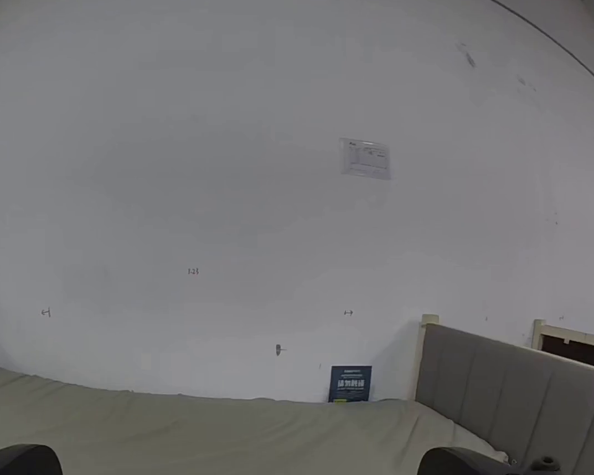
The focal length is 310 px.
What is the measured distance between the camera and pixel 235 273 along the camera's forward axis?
3.773 feet

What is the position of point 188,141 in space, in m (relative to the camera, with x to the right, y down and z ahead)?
(-0.415, -0.398, 1.184)

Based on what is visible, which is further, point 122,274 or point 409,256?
point 409,256

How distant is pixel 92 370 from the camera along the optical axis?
98.5 centimetres

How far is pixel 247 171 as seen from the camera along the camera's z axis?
1.21 m

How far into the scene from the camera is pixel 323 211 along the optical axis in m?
1.24

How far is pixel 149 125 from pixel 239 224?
57.0cm

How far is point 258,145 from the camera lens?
1.23 metres

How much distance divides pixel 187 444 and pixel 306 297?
0.69 metres

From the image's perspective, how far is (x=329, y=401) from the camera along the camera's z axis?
1146mm

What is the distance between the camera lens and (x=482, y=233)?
1.37 metres

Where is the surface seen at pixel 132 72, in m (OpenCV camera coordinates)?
(-0.686, -0.782, 1.183)

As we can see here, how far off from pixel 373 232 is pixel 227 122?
73.1 cm

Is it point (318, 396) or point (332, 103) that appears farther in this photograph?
point (332, 103)

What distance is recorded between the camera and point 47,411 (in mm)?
619

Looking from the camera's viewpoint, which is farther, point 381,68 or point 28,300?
point 381,68

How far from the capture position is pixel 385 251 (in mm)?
1268

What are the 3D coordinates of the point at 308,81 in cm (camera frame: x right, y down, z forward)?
(7.0, -69.2, 130.7)

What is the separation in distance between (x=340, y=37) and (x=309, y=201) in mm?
875

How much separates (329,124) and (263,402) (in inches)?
44.31

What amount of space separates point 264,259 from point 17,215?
3.674 feet
